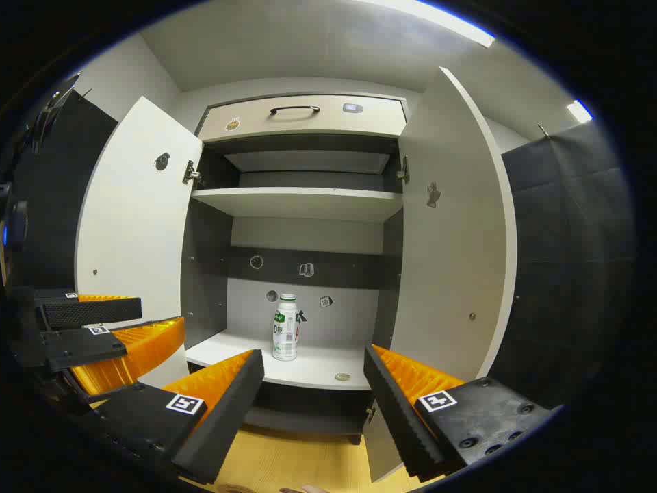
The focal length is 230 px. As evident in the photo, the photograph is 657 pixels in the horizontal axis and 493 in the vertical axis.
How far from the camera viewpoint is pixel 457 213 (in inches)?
8.49

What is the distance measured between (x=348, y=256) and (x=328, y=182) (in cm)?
28.0

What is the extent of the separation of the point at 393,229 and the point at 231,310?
1.852 ft

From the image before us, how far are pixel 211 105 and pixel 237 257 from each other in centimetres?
55.8

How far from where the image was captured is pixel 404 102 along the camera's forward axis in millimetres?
426

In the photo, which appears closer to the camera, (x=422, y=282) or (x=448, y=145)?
(x=448, y=145)

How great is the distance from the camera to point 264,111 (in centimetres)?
42.6

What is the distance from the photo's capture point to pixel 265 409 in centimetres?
43.9

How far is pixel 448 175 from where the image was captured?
0.754 ft

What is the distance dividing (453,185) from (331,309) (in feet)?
1.693

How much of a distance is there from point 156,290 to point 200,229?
226 millimetres

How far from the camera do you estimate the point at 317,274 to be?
2.082 feet

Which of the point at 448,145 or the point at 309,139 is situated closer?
the point at 448,145

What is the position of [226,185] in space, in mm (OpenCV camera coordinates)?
(-304, -214, 586)

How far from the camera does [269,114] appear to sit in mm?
425

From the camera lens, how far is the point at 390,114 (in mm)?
419

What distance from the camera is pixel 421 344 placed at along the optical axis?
0.853 feet

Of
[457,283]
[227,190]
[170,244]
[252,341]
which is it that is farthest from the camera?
[252,341]

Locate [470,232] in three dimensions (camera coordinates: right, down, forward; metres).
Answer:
(0.147, -0.017, 0.190)

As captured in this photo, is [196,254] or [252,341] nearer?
[196,254]

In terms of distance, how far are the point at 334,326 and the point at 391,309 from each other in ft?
0.715

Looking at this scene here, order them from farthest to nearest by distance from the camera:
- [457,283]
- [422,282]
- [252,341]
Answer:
[252,341] > [422,282] > [457,283]

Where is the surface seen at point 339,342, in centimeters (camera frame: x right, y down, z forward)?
(3.8, 33.5, 61.2)
